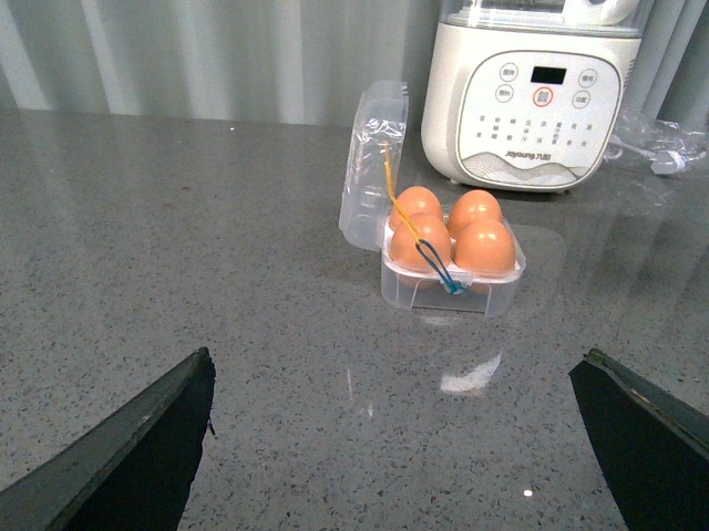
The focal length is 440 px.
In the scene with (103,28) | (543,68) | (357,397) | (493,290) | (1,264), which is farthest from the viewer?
(103,28)

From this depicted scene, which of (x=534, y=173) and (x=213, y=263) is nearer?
(x=213, y=263)

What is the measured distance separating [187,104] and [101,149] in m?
0.190

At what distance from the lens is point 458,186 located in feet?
1.713

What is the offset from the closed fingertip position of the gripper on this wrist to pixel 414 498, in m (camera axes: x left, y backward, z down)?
(-0.019, -0.098, 0.082)

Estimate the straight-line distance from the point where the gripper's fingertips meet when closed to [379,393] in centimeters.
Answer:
15.7

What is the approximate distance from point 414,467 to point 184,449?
0.506 feet

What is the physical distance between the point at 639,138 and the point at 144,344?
0.690 metres

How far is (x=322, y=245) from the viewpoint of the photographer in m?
0.391

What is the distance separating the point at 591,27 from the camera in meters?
0.417

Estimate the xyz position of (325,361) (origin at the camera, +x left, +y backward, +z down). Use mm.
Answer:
(18, -270, 54)

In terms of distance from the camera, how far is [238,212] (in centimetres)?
44.0

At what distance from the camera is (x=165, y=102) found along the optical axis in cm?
72.4

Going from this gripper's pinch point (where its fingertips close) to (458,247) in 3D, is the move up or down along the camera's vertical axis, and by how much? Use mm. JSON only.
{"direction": "up", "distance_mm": 39}

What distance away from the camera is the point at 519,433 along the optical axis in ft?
0.764

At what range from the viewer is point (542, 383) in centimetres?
26.4

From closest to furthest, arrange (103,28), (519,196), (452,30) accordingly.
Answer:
(452,30)
(519,196)
(103,28)

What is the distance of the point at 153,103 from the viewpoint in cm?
72.4

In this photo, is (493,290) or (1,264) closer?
(493,290)

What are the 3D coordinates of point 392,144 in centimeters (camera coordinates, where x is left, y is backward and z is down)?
(-2.1, -24.7, -7.1)

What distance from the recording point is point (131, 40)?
673 mm

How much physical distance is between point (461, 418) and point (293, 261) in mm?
189

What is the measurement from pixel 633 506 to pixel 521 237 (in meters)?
0.366

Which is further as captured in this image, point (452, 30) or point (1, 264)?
point (452, 30)

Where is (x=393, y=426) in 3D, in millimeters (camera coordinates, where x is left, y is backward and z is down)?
(-21, -232, 81)

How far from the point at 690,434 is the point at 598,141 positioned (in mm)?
449

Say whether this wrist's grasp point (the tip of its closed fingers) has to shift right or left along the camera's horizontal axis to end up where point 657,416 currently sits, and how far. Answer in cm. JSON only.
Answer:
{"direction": "right", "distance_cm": 4.4}
